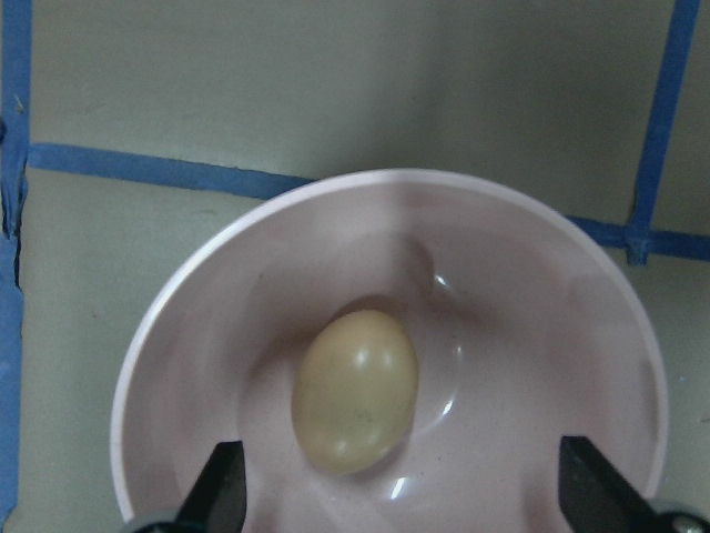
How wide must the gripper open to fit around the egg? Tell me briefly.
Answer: Just about 4.0cm.
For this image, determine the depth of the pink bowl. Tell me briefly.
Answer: Roughly 17.4cm from the viewpoint.
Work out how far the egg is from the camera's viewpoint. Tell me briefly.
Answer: 16.2cm.
